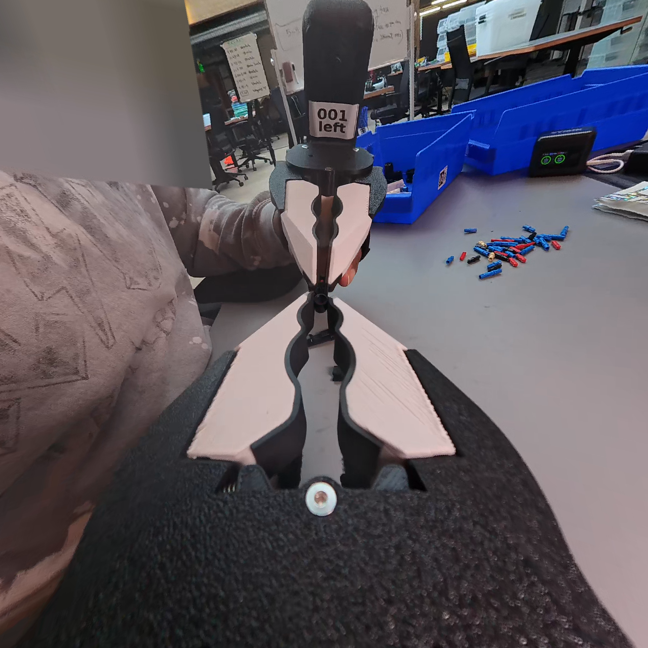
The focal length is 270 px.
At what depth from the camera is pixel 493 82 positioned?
2.877 meters

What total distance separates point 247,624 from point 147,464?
3.8 centimetres

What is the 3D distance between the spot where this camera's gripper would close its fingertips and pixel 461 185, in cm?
52.8

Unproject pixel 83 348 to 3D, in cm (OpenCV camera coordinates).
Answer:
(-15.3, 1.6, 17.3)

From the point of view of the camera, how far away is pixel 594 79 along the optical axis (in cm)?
56.5

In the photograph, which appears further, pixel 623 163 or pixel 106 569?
pixel 623 163

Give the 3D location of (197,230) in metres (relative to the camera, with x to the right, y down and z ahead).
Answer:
(-0.182, -0.135, 0.391)

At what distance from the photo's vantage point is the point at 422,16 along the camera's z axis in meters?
4.795

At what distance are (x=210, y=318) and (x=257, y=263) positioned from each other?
0.104 metres

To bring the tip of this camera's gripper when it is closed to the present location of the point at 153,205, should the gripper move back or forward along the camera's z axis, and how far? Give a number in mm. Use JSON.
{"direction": "forward", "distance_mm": 145}

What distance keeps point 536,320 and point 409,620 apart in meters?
0.279

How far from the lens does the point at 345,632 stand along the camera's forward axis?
1.48 inches

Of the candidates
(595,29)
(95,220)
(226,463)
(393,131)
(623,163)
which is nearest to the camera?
(226,463)

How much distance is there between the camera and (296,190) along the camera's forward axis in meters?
0.203

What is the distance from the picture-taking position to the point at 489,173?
52.5cm

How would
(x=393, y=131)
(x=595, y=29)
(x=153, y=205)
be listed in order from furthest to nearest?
(x=595, y=29), (x=393, y=131), (x=153, y=205)

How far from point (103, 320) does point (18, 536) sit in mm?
144

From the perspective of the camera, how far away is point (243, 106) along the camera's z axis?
465.2cm

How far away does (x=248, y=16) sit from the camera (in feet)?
14.800

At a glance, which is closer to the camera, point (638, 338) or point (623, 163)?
point (638, 338)

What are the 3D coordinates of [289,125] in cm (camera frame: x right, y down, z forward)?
(-27.4, -155.5, 213.2)

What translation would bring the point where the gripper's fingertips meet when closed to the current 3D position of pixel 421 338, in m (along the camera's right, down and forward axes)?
(0.093, 0.028, 0.108)

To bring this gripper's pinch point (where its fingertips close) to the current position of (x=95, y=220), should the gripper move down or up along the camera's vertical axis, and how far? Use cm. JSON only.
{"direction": "up", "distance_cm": 6.3}

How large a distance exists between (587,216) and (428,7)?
700.3cm

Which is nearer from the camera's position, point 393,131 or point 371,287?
point 371,287

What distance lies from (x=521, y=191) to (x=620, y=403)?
0.402m

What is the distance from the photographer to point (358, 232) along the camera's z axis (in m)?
0.179
